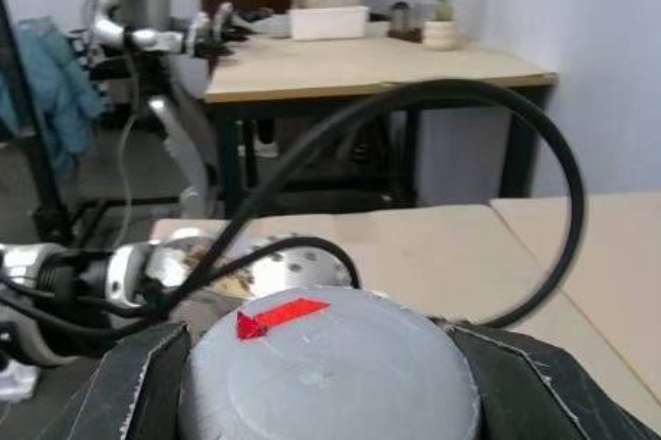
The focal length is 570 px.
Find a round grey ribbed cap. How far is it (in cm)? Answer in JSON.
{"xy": [331, 427], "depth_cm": 8.1}
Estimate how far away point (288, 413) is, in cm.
8.3
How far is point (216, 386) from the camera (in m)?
0.09
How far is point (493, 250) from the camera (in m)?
0.57
